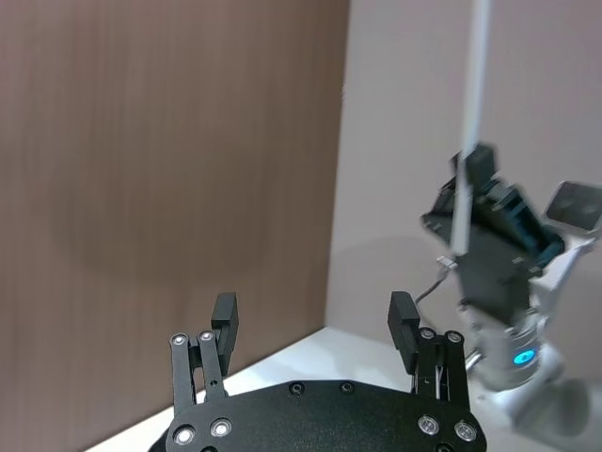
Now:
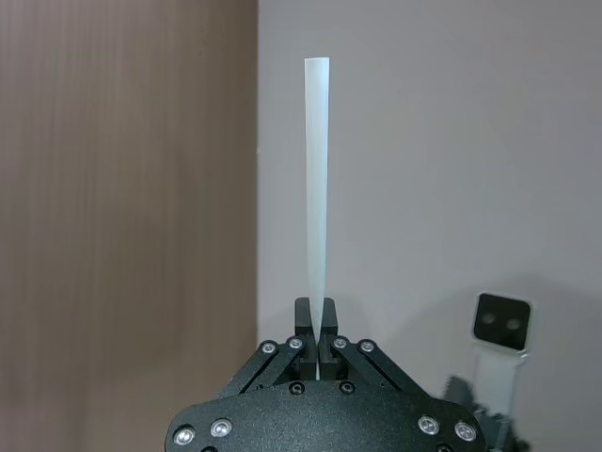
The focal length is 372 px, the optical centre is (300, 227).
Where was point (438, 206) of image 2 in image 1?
[589, 116]
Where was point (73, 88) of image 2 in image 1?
out of view
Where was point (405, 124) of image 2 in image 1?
[565, 15]
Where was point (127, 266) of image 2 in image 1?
[260, 165]
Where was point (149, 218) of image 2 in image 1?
[279, 123]
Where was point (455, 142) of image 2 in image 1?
out of view
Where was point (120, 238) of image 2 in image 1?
[255, 139]
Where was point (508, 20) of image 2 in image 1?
out of view
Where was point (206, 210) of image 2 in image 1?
[329, 118]
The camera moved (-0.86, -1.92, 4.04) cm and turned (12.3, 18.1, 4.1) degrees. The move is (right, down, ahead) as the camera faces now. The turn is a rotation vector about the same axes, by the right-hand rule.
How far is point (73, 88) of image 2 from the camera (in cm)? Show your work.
Same point in image 1: out of view, so can't triangulate
Estimated depth ≈ 45.2 cm
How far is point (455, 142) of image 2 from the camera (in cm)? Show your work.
Same point in image 1: out of view, so can't triangulate
Estimated depth ≈ 59.5 cm
